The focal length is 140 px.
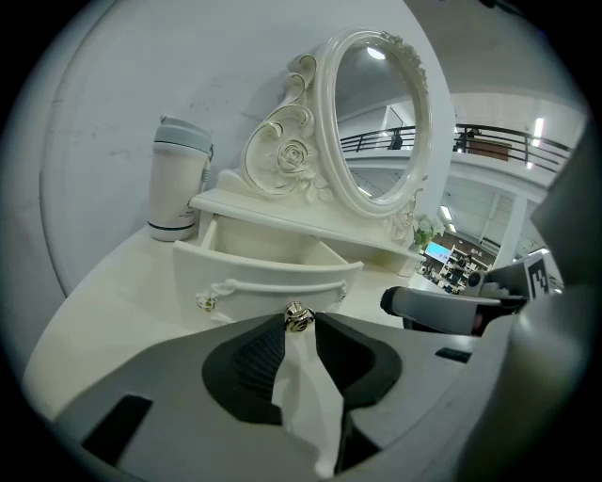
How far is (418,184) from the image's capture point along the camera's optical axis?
0.447 m

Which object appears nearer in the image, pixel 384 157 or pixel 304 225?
pixel 304 225

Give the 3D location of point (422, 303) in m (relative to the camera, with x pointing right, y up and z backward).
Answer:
(0.097, -0.051, -0.087)

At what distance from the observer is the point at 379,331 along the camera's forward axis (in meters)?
0.064

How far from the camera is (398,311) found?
10.1 cm

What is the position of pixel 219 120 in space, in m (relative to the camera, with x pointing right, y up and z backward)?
(-0.164, 0.243, -0.211)

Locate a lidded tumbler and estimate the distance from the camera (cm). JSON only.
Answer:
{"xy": [178, 179], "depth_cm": 15.5}

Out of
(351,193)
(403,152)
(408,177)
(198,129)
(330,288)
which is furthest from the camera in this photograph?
(403,152)

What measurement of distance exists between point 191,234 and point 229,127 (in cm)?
22.6

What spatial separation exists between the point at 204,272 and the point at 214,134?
292 mm

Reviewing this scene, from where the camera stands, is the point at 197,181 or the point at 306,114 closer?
the point at 197,181

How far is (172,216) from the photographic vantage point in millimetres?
167

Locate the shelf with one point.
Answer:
(283, 209)

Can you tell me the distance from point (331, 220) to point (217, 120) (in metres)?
0.347

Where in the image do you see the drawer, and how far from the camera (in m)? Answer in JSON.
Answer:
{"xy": [273, 279], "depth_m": 0.099}

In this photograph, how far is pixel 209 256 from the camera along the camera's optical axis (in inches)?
3.20

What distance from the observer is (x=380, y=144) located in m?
3.657

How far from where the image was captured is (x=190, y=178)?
17.0 centimetres

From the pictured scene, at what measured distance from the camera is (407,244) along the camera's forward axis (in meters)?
0.584

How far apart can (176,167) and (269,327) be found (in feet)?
0.751
